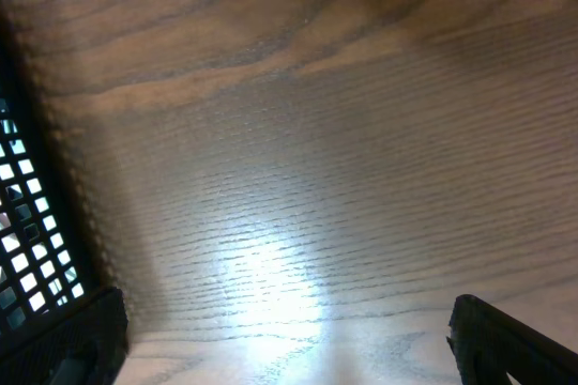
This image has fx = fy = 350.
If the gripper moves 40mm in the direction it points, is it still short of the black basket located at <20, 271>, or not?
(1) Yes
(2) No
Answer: 1
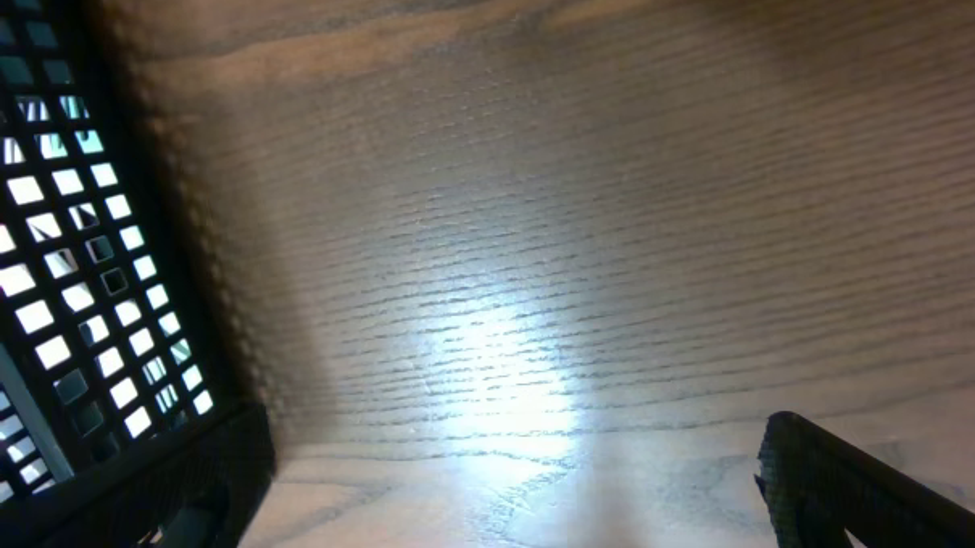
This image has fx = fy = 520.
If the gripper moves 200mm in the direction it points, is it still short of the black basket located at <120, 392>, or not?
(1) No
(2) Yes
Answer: 1
